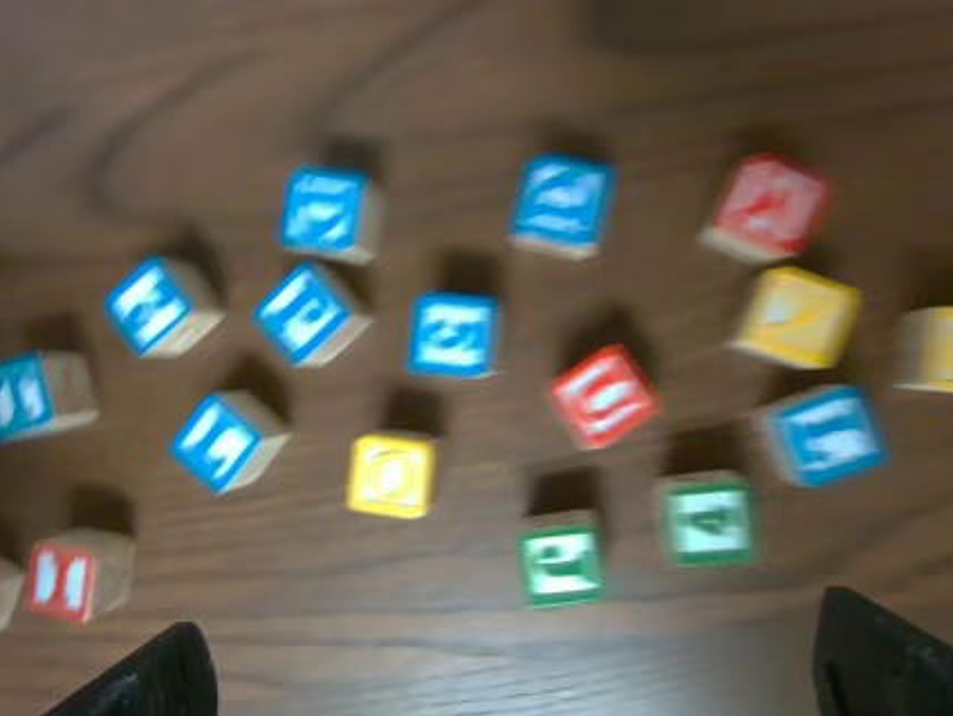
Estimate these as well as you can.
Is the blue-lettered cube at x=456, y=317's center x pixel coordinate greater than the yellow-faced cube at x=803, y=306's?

no

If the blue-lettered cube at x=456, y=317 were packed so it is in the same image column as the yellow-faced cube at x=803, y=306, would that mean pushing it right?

yes

